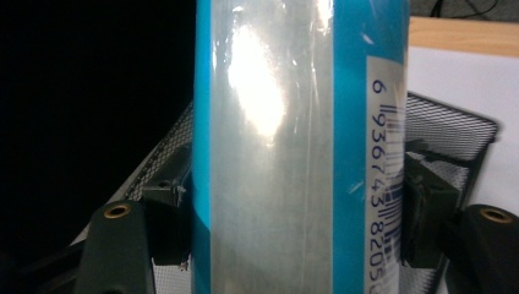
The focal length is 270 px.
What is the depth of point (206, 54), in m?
0.066
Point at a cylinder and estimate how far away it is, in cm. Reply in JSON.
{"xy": [298, 137], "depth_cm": 6.1}
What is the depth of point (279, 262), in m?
0.063
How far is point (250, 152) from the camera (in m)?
0.063
